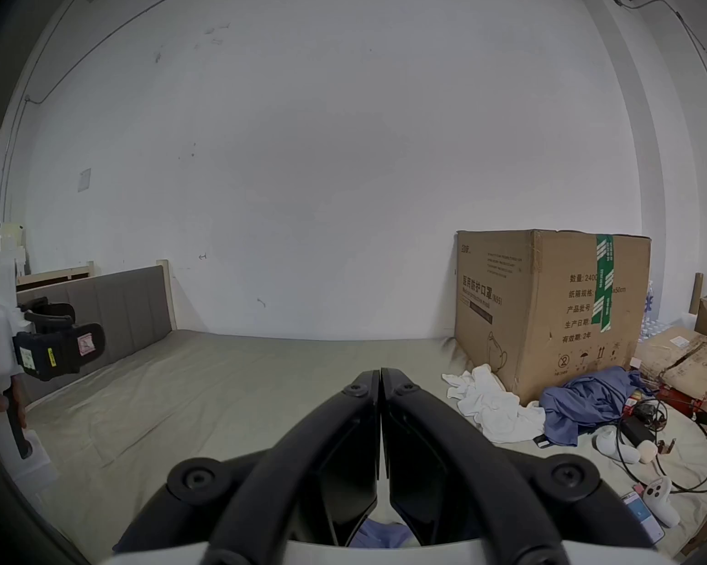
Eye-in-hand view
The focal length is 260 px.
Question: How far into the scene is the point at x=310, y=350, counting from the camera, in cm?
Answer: The point at x=310, y=350 sits about 107.2 centimeters away.

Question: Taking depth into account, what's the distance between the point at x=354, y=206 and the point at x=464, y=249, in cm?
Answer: Best guess: 50.6 centimeters.

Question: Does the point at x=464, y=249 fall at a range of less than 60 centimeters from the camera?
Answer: no

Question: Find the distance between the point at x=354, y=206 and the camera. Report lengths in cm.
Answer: Its depth is about 109.6 centimeters.

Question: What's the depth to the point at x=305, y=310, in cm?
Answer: Somewhere near 119.5 centimeters.

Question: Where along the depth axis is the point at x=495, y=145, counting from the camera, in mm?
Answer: Roughly 978 millimeters from the viewpoint.

